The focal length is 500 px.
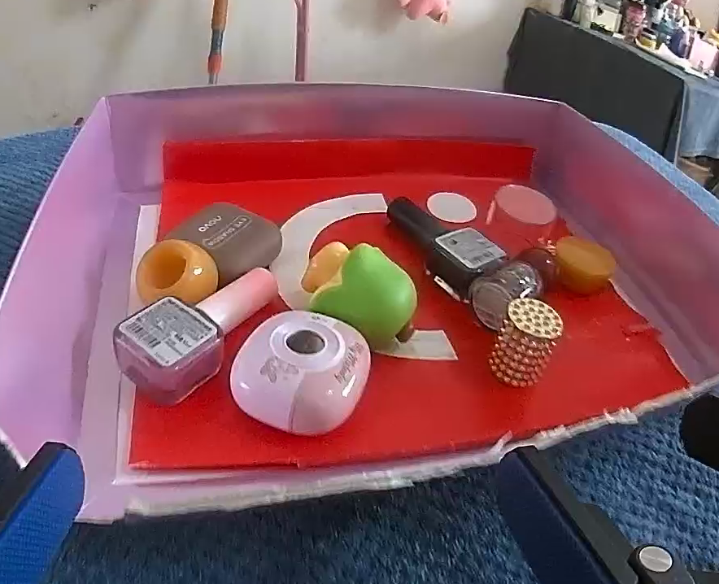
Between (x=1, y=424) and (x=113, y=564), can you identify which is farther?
(x=113, y=564)

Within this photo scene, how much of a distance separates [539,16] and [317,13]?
2.337ft

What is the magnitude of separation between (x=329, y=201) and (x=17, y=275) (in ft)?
0.669

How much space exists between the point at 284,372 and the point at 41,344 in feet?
0.271

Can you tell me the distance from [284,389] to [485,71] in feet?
5.355

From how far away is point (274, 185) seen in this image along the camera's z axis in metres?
0.308

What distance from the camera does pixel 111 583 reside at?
0.123m

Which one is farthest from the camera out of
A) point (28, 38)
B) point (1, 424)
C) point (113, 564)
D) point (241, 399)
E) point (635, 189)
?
point (28, 38)

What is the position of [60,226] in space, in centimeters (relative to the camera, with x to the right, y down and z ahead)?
(-11.7, -2.7, 17.2)

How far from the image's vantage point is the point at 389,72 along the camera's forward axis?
4.664 feet

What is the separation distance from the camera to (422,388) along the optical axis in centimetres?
20.3

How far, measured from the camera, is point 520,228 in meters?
0.259

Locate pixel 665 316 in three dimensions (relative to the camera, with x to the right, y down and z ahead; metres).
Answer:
(0.184, 0.013, 0.260)

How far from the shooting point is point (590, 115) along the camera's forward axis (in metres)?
1.271

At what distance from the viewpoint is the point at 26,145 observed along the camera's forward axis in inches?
13.52

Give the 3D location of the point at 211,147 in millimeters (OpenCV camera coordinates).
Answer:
(-88, -89, 288)

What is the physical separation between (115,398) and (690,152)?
56.39 inches

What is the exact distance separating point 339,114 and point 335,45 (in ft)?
3.855

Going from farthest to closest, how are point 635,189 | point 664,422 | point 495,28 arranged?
point 495,28 → point 635,189 → point 664,422

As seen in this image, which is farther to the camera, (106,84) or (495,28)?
(495,28)

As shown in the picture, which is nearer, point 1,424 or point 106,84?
point 1,424

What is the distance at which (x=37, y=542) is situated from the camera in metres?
0.073

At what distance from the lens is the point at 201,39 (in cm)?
117.6
